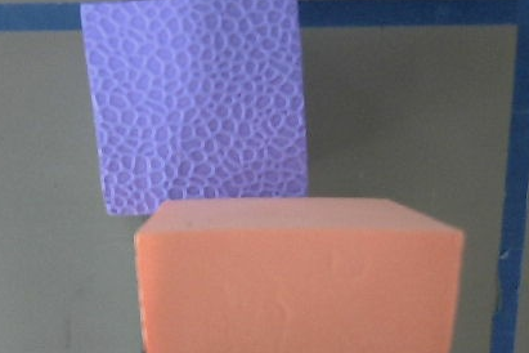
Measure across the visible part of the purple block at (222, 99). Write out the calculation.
Real span ≈ 5.7 cm
Edges: (95, 111), (301, 92)
Apparent span = √((301 − 95)² + (111 − 92)²) = 207 px
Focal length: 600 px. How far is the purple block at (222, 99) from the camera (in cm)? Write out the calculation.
Distance from the camera = focal length × real span ÷ apparent span = 600 × 5.7 ÷ 207 = 16.5 cm
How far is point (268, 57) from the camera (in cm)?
16.3
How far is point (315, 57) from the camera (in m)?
0.224
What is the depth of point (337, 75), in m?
0.226
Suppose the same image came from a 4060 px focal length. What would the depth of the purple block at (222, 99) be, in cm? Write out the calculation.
Distance from the camera = focal length × real span ÷ apparent span = 4060 × 5.7 ÷ 207 = 111.8 cm
